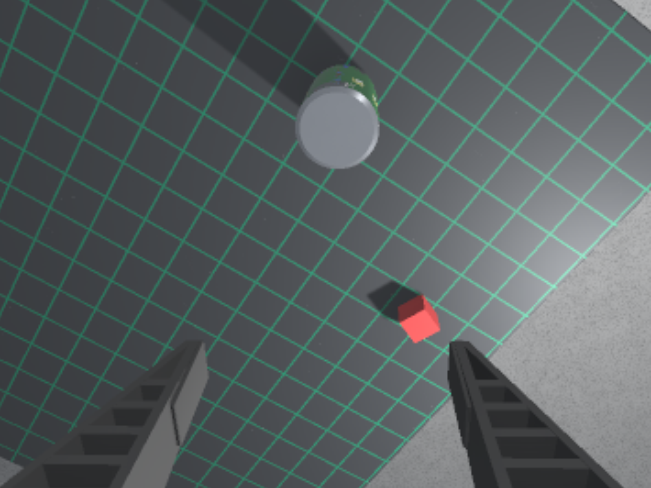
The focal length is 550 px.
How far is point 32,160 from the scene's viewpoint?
1.929 ft

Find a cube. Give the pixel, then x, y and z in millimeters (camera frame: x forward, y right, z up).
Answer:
(419,318), at (603, 103, -80)

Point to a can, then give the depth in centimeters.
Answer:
(338,118), 42.3 centimeters

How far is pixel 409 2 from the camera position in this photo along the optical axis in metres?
0.49

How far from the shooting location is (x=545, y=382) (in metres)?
1.50

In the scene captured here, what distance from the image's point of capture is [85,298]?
66.0cm

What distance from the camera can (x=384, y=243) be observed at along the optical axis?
602 mm

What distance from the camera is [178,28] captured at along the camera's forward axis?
1.702ft

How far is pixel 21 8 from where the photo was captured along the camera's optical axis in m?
0.52
